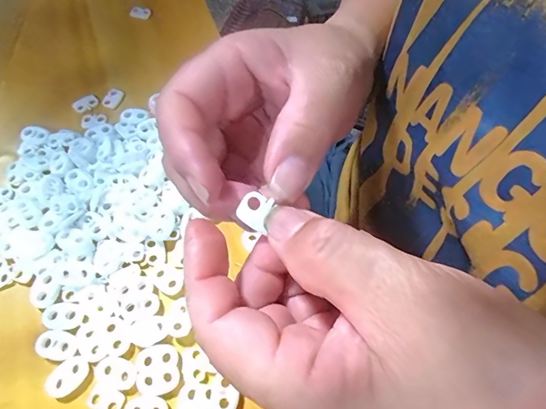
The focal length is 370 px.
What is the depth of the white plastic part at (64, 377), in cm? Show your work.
Edges: (49, 395), (85, 359)
Actual size ~ 2.8 cm
Size in the image = sqrt((85 - 49)**2 + (395 - 359)**2) = 51 px
Distance from the camera = focal length * actual size / size in the image = 370 * 2.8 / 51 = 20.3 cm
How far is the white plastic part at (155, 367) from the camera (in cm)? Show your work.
Edges: (157, 344), (157, 396)
Actual size ~ 2.9 cm
Size in the image = 396 - 344 = 52 px
Distance from the camera = focal length * actual size / size in the image = 370 * 2.9 / 52 = 20.6 cm
